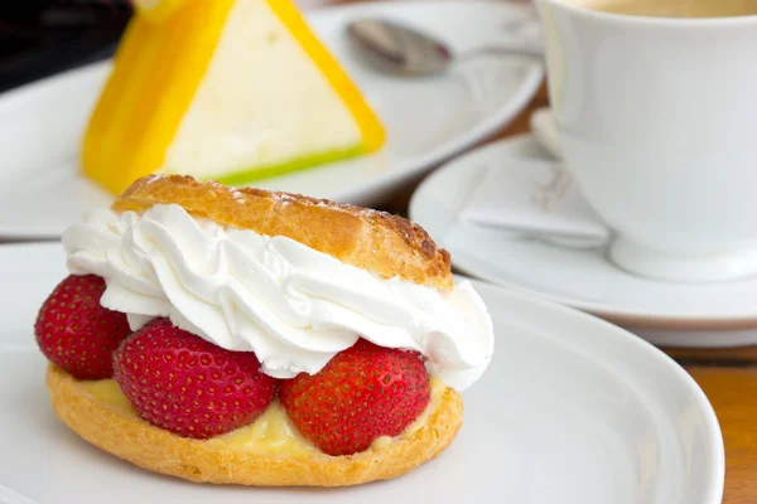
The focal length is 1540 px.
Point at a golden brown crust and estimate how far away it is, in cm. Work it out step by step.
Position in the image: (232, 459)
Edge pixels: (58, 413), (440, 451)
Size in pixels = sqrt((440 - 58)**2 + (451 - 413)**2) = 384 px
Physical size ~ 8.6 cm
Distance = focal length * physical size / size in pixels = 1540 * 8.6 / 384 = 34.5 cm
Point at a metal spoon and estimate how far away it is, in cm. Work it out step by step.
Position in the image: (418, 49)
Edge pixels: (350, 39), (541, 57)
Size in pixels = sqrt((541 - 350)**2 + (57 - 39)**2) = 192 px
Physical size ~ 8.4 cm
Distance = focal length * physical size / size in pixels = 1540 * 8.4 / 192 = 67.4 cm
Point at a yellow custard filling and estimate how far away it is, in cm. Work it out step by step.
Position in the image: (265, 425)
Edge pixels: (81, 384), (422, 427)
Size in pixels = sqrt((422 - 81)**2 + (427 - 384)**2) = 344 px
Physical size ~ 7.7 cm
Distance = focal length * physical size / size in pixels = 1540 * 7.7 / 344 = 34.5 cm
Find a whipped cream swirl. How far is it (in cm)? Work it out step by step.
Position in the image: (271, 296)
Edge pixels: (63, 243), (491, 345)
Size in pixels = sqrt((491 - 63)**2 + (345 - 243)**2) = 440 px
Physical size ~ 9.9 cm
Distance = focal length * physical size / size in pixels = 1540 * 9.9 / 440 = 34.6 cm
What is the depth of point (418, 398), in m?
0.348
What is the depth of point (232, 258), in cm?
34.8
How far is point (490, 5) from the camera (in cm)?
73.7
